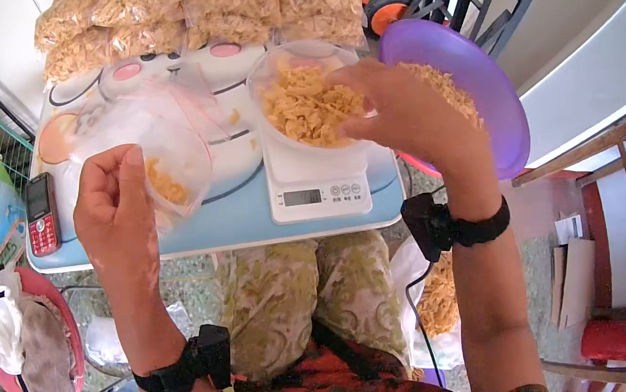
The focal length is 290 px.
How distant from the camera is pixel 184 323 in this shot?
75.2 cm

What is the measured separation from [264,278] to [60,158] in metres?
0.358

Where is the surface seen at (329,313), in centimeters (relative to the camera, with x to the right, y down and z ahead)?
(3.0, 18.2, 43.4)

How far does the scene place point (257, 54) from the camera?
0.441 meters

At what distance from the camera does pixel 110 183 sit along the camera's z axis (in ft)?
0.653

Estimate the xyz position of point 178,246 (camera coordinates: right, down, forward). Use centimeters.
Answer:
(-16.1, 6.0, 32.3)

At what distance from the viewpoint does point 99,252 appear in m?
0.168

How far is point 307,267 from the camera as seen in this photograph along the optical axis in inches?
14.82

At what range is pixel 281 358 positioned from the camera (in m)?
0.336

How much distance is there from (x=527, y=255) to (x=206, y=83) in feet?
4.643

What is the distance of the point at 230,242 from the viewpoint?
33.9 centimetres

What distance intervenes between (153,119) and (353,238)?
1.092 ft

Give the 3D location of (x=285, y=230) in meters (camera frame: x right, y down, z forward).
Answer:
(-0.034, 0.042, 0.360)

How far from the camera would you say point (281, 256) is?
0.358m

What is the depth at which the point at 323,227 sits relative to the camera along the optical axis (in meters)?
0.371
